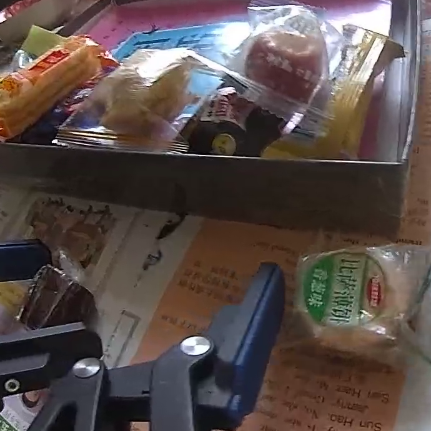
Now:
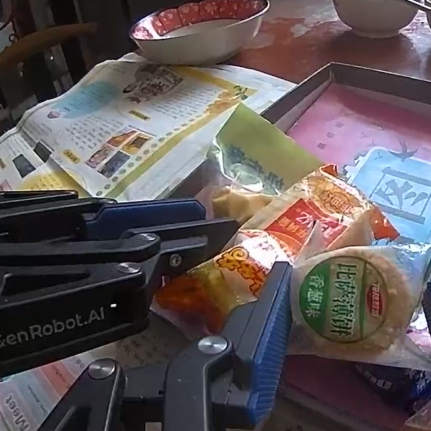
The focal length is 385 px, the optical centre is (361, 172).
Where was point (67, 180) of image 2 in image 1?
out of view
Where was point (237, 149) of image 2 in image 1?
[33, 53]
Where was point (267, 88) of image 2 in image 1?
hidden
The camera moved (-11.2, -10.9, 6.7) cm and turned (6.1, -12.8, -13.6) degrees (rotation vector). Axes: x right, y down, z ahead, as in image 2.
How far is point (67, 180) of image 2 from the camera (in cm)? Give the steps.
In image 1: out of view, so can't triangulate
Depth by eye ≈ 24.3 cm
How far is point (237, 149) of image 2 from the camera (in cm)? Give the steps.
In image 1: (33, 53)
Lens distortion: too large to triangulate
Depth by eye ≈ 20.6 cm
